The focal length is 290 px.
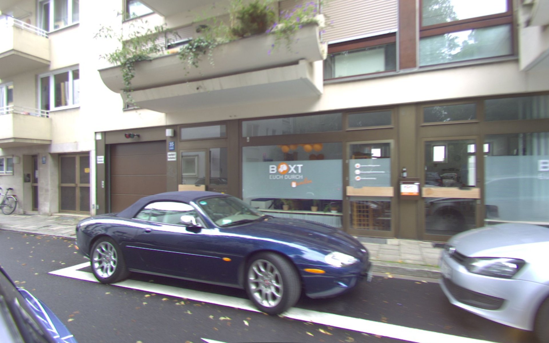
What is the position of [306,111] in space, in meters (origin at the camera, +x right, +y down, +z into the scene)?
(0.86, -1.35, 6.70)

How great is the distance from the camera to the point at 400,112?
19.7 ft

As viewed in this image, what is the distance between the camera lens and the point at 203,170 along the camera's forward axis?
9.45 m

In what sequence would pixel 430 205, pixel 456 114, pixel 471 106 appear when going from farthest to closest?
pixel 456 114
pixel 471 106
pixel 430 205

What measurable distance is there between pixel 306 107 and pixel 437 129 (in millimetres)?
2751

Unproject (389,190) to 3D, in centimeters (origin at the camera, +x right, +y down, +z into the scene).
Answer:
(251, 41, 600)

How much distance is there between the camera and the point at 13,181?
1162 cm

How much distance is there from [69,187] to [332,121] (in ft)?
31.8

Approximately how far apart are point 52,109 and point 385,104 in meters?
11.6

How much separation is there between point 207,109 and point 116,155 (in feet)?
13.4

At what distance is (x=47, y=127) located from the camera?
10443 mm

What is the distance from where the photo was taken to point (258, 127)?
28.1 ft

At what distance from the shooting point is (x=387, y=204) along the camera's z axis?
6.98 m

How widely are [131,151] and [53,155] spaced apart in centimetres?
387

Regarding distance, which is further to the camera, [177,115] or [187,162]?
[187,162]

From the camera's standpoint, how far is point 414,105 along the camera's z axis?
590 centimetres

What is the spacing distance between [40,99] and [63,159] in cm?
248

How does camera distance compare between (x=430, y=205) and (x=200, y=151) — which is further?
(x=200, y=151)

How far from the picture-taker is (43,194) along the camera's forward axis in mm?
10783

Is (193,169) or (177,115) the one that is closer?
(177,115)

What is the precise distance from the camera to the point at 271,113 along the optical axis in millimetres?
7045

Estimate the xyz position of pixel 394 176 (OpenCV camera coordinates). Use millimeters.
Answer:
(2640, 122, 6052)

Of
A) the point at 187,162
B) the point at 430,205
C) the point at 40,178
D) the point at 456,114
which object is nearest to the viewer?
the point at 430,205
